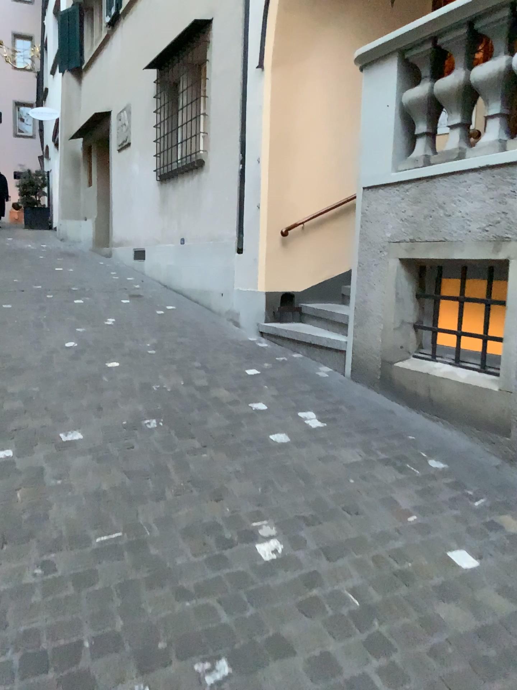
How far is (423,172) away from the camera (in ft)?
11.6

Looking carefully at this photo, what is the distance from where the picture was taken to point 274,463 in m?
2.84

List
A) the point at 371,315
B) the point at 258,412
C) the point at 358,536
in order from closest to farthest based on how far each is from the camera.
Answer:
the point at 358,536 < the point at 258,412 < the point at 371,315

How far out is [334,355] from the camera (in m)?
4.64

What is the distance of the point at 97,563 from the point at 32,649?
0.40 m

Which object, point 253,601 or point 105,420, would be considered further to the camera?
point 105,420

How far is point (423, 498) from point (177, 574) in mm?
1197

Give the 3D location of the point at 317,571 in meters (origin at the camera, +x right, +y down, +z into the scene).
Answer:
(0.22, 0.83, 2.03)

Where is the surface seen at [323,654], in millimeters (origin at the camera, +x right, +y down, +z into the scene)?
(191, 924, 1660)

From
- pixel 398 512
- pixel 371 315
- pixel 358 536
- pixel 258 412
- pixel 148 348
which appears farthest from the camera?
pixel 148 348

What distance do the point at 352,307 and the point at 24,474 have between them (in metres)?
2.51

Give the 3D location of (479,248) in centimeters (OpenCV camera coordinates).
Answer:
(123, -50, 316)

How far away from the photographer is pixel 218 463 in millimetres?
2807

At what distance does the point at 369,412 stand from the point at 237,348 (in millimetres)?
1517

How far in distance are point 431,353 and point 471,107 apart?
1.53 meters

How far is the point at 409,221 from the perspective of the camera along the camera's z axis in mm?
3648

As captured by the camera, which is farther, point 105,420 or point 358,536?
point 105,420

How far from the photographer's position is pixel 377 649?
1692mm

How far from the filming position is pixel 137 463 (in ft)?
9.02

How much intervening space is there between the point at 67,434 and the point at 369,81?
10.0 ft

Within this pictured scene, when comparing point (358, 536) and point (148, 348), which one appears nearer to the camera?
point (358, 536)

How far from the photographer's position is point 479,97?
10.4 feet

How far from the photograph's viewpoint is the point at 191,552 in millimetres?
2094
